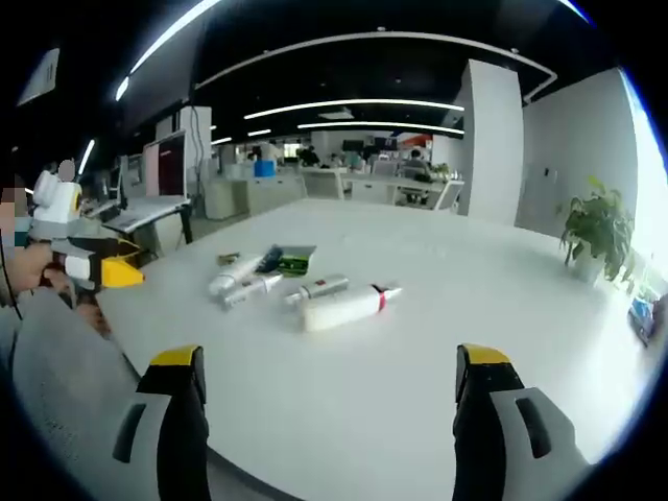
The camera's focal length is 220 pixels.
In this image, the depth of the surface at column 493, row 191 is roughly 2.1 metres.
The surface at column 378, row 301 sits 0.3 metres from the camera.
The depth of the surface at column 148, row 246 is 1.7 metres.
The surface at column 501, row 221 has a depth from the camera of 2.2 metres.
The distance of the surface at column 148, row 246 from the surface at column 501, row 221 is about 4.1 metres.
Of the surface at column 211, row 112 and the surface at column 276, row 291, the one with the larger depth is the surface at column 211, row 112.
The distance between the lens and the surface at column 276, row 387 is 0.2 metres.
